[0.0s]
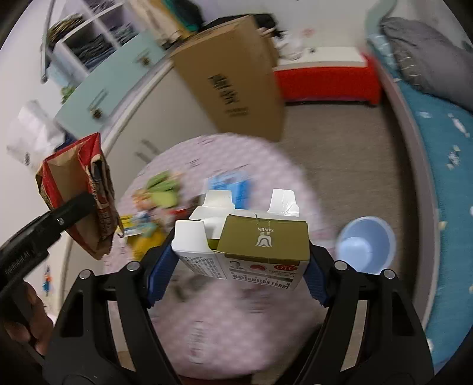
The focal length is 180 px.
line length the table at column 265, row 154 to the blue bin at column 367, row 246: 75.3 centimetres.
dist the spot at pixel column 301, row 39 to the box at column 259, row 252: 159.8 centimetres.
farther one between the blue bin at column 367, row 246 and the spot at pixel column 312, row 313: The blue bin at column 367, row 246.
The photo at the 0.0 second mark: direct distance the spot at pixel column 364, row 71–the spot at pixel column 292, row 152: 80.6 centimetres.
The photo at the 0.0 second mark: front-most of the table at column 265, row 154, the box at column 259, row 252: The box.
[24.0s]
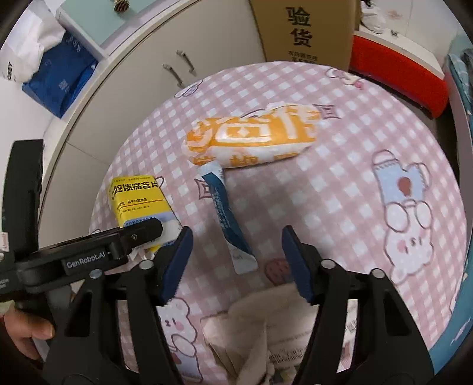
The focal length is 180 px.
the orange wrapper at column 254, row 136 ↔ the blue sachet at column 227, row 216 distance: 7.1 centimetres.
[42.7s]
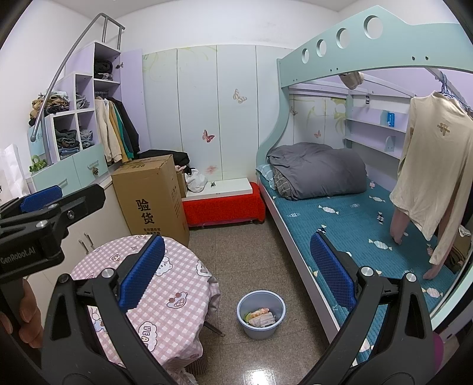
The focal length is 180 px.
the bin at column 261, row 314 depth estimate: 84.4 centimetres.
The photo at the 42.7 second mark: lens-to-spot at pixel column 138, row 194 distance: 118.8 centimetres.
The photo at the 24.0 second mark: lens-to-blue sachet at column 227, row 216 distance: 15.6 centimetres.
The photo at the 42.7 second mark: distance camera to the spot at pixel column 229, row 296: 108.6 centimetres.
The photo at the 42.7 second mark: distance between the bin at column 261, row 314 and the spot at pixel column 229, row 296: 31.1 centimetres.
